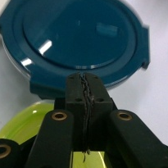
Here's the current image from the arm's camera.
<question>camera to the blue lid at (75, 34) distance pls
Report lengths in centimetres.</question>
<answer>16.7 centimetres.</answer>
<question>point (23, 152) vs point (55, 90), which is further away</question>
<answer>Point (55, 90).</answer>
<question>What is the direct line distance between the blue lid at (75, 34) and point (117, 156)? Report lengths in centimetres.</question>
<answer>12.3 centimetres.</answer>
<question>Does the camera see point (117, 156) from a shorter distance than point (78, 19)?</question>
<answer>Yes.</answer>
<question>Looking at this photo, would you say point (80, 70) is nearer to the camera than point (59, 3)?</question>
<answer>Yes.</answer>
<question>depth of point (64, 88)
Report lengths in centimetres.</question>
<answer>13.3 centimetres.</answer>
